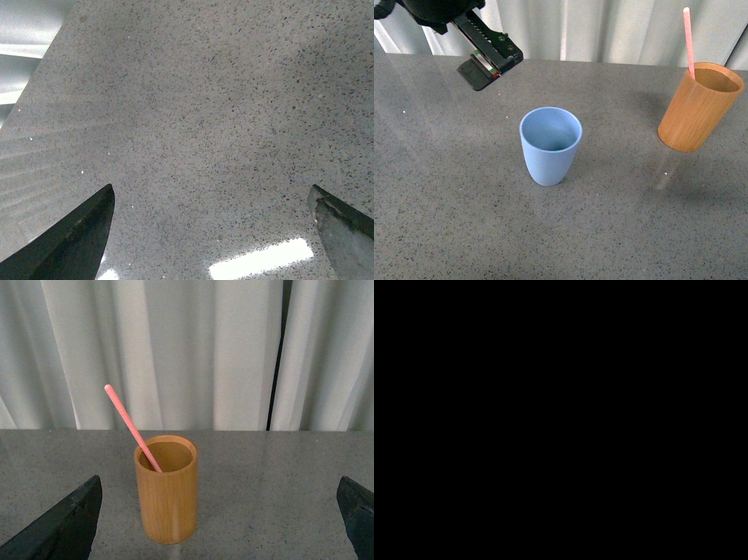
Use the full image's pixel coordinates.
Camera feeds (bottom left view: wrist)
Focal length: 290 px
Find the depth of the spot at column 4, row 541.
=> Roughly 15.8 in from the viewpoint.
Find the depth of the holder at pixel column 167, row 495.
=> The camera is 13.4 in from the holder at pixel column 167, row 495.
Measure the spot at column 55, row 313 to the holder at pixel column 167, row 495, straight line.
=> The distance is about 15.8 in.
Who is nearer to the camera, the spot at column 188, row 509 or the spot at column 101, row 478?
=> The spot at column 188, row 509, I think.
